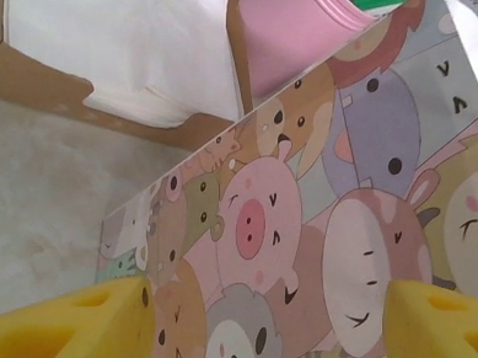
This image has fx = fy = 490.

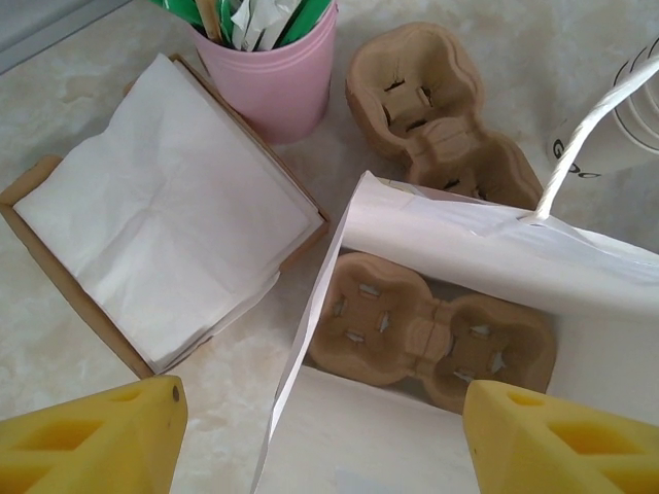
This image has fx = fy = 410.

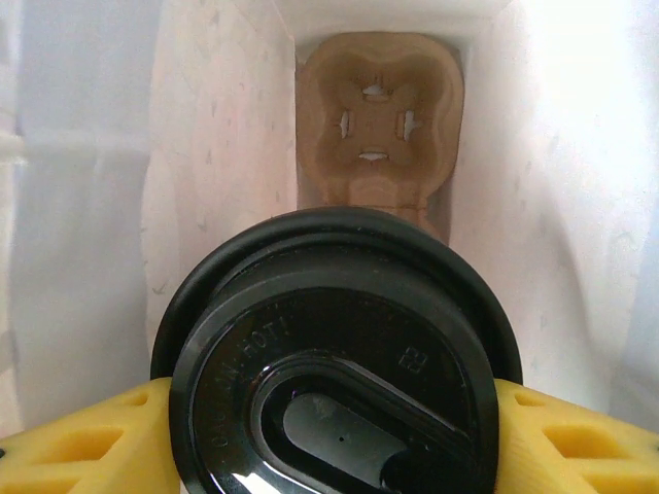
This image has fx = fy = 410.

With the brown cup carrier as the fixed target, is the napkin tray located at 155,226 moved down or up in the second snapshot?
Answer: Down
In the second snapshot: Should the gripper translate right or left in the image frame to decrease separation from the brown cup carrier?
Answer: Right
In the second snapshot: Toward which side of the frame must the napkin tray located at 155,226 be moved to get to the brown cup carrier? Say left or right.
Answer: Right
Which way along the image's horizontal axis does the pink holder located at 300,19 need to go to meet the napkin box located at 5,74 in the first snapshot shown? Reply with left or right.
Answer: Left
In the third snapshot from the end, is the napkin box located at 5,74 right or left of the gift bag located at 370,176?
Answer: Left
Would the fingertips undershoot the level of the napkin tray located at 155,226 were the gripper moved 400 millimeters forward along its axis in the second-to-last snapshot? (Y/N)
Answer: N
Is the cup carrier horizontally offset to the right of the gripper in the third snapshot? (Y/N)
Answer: Y
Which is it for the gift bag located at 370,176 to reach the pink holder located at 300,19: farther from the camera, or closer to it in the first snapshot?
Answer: Farther
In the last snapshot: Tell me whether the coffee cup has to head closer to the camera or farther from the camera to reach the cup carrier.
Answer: Farther
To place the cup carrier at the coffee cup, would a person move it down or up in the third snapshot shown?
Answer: Down
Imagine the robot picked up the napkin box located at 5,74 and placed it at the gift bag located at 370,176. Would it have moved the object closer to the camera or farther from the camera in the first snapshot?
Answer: Closer
